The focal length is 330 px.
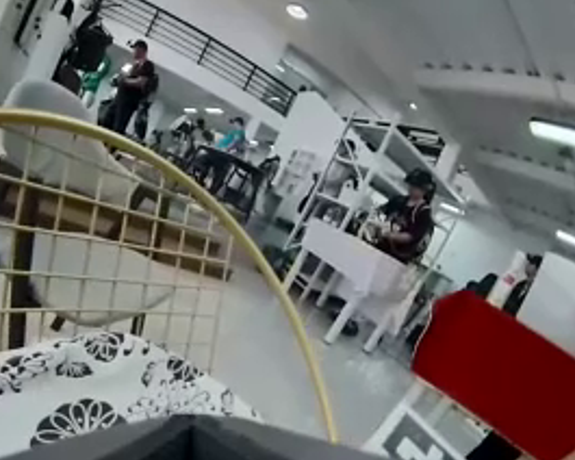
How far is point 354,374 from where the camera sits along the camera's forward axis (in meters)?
2.171

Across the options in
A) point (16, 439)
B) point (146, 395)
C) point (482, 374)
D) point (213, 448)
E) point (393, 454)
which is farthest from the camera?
point (482, 374)

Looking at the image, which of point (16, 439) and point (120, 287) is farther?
point (120, 287)

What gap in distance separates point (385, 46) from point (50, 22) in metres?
3.198

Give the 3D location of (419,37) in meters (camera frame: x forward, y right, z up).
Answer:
(3.261, 1.450, 1.985)

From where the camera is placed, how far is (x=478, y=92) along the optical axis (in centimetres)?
332.1

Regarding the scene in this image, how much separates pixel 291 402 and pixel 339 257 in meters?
1.322

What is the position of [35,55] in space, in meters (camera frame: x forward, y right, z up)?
(1.458, -1.413, 1.100)

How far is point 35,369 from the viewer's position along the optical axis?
0.691ft

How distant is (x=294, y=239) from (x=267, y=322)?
146.6 cm

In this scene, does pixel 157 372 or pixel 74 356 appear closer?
pixel 74 356

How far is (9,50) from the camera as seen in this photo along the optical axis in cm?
102.7

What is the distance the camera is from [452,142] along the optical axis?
4677mm

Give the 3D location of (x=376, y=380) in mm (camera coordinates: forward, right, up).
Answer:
(2258, 673, -1058)

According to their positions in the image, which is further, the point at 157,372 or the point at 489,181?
the point at 489,181

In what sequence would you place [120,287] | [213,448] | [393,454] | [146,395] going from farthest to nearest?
[120,287] > [146,395] > [393,454] > [213,448]

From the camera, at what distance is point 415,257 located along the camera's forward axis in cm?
290.7

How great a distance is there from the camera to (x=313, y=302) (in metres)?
3.336

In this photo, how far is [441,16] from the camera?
2777 millimetres

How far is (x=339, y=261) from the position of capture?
8.388ft

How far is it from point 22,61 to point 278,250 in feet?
9.439

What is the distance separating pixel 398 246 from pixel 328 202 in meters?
0.968

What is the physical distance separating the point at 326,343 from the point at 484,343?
61.06 inches
